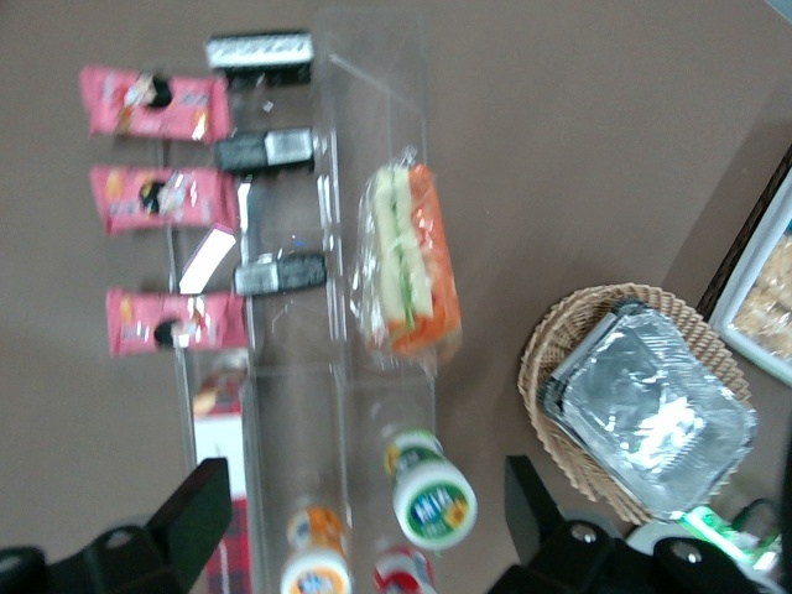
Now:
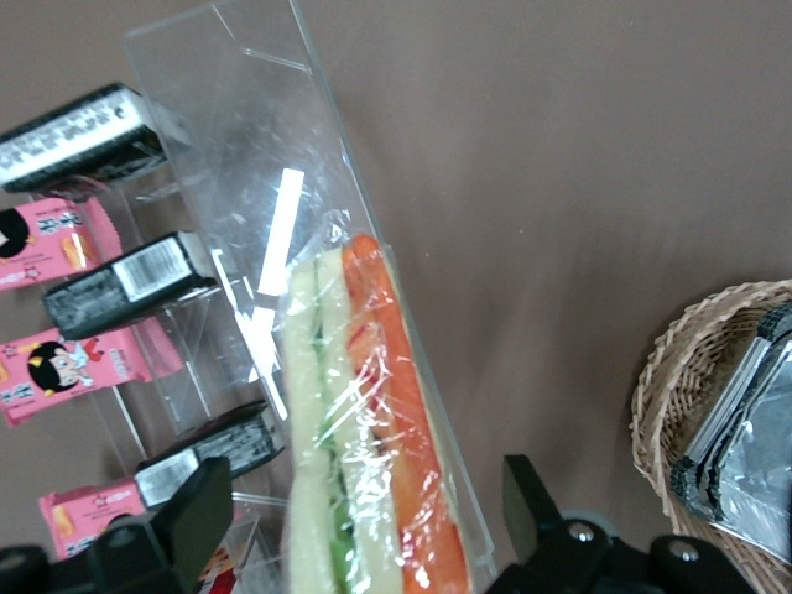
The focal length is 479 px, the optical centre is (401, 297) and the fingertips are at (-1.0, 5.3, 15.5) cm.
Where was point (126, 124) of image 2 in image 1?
[301, 56]
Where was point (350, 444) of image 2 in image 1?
[410, 253]
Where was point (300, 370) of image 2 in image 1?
[383, 219]
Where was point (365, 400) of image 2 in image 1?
[418, 239]
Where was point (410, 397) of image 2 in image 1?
[440, 244]
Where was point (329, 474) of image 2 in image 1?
[399, 262]
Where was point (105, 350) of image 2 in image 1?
[199, 199]
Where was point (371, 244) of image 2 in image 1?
[427, 170]
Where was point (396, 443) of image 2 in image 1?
[433, 259]
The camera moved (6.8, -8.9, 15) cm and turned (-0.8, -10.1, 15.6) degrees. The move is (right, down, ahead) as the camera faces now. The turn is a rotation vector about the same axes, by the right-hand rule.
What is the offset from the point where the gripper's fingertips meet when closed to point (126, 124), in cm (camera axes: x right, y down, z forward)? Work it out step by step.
Match in image 1: (301, 56)
Lens distortion: small
With the camera's turn undone = (301, 56) rotated by (0.8, 10.1, -15.6) degrees = (325, 79)
Shift in x = 325 - 126 = 199 px
Pixels from centre = 325 - 401 = -76 px
Depth = (focal length × move right - pixels from centre × move ahead) / shift = (479 × 6.8 - (-76) × 15) / 199 = (3257.2 - (-1140)) / 199 = 4397.2 / 199 = 22.1 cm
Right of the camera ≈ -12.8 cm
Down from the camera ≈ -8.1 cm
Offset = (right, down, depth) - fingertips = (-12.8, -8.1, 22.1) - (-1.0, 5.3, 15.5) = (-11.8, -13.4, 6.6) cm
Is that point where the fingertips would close? no
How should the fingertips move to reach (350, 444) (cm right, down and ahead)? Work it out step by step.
Match in image 1: (410, 253)
Lens distortion: small
With the camera's turn undone = (410, 253) rotated by (0.8, 10.1, -15.6) degrees = (481, 233)
Shift in y = 233 - 444 = -211 px
Pixels from centre = 233 - 297 = -64 px
Depth = (focal length × move down - pixels from centre × move ahead) / shift = (479 × (-8.9) - (-64) × 15) / (-211) = (-4263.1 - (-960)) / (-211) = -3303.1 / (-211) = 15.7 cm
Right of the camera = (x - centre x) × depth / focal length = (350 - 401) × 15.7 / 479 = -1.7 cm
Down from the camera = (y - centre y) × depth / focal length = (444 - 297) × 15.7 / 479 = 4.8 cm
Offset = (right, down, depth) - fingertips = (-1.7, 4.8, 15.7) - (-1.0, 5.3, 15.5) = (-0.7, -0.5, 0.2) cm
Is that point where the fingertips would close? yes
